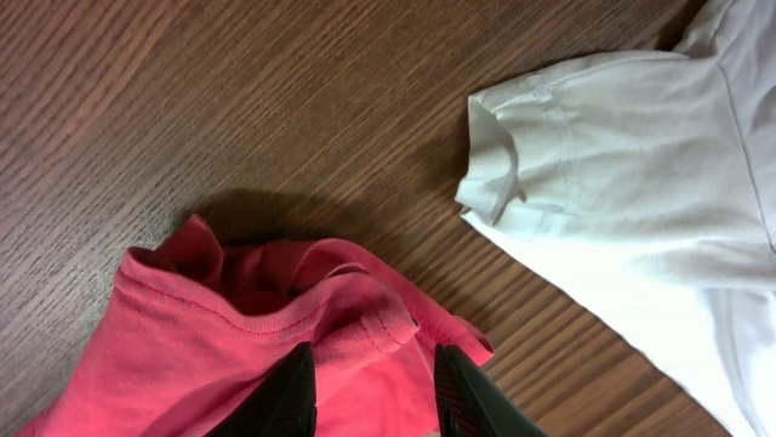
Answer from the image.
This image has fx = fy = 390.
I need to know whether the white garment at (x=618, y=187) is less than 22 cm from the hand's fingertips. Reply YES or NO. YES
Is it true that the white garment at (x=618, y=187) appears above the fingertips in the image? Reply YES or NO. YES
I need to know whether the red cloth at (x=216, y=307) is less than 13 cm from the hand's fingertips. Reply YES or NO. YES
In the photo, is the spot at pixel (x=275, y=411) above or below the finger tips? below
